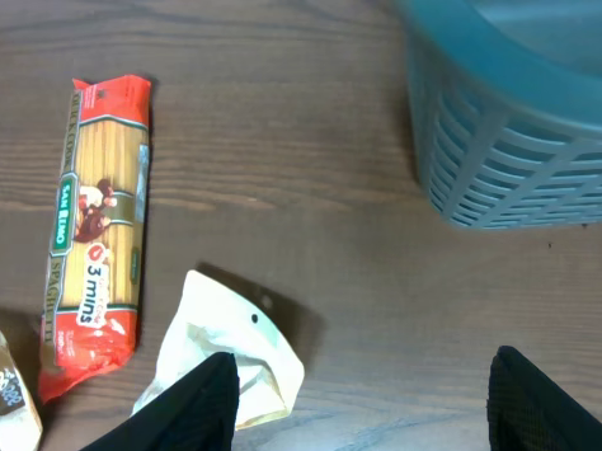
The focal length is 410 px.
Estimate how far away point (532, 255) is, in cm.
37.4
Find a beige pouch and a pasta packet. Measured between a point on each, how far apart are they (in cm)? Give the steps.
Beige pouch: pixel (220, 323), depth: about 35.5 cm
Pasta packet: pixel (97, 242), depth: about 36.5 cm
Offset in the image plane: about 13.3 cm
Depth offset = 36.5 - 35.5 = 1.0 cm
Straight-line distance = sqrt(offset in the image plane^2 + depth offset^2) = sqrt(13.3^2 + 1.0^2) = 13.3 cm
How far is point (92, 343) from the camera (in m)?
0.335
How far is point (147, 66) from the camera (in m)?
0.453
